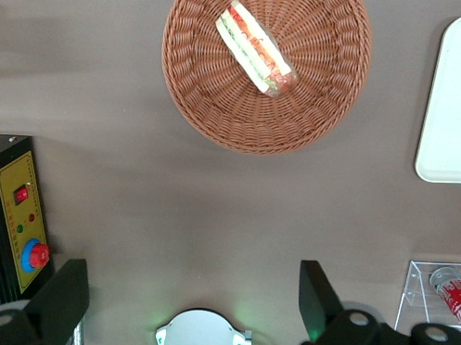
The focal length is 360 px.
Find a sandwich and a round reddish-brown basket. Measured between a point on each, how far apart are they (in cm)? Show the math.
Sandwich: at (256, 49), depth ≈ 46.2 cm
Round reddish-brown basket: at (202, 91), depth ≈ 57.1 cm
Offset in the image plane ≈ 8.3 cm
Depth offset = 57.1 - 46.2 = 10.9 cm
Distance = sqrt(offset in the image plane^2 + depth offset^2) = sqrt(8.3^2 + 10.9^2) = 13.7 cm
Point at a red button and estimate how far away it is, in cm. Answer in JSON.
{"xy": [21, 194], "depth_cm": 60.2}
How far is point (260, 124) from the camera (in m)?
0.581
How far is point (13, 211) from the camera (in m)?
0.581
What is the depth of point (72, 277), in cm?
13.4
